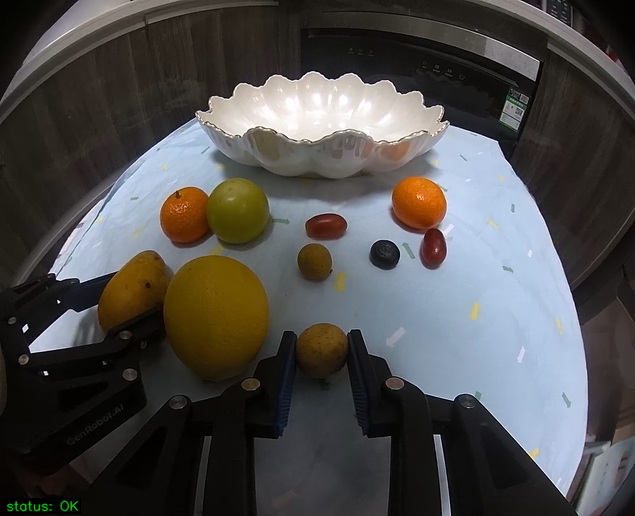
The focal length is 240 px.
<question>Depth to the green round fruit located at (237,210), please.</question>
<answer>6.0 inches</answer>
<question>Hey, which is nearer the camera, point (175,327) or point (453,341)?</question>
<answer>point (175,327)</answer>
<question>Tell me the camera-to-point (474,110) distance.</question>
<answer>13.2 inches</answer>
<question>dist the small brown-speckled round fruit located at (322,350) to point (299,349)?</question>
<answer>0.5 inches</answer>
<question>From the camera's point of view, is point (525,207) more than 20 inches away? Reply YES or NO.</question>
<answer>NO</answer>
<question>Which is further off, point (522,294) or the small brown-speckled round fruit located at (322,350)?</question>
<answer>point (522,294)</answer>
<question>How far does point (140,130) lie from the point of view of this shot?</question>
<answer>14.1 inches</answer>
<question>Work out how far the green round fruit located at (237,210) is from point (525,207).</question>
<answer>12.0 inches</answer>
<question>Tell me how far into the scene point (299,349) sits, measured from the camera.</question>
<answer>4.2 inches</answer>
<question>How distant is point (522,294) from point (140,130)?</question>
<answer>26.9 inches</answer>
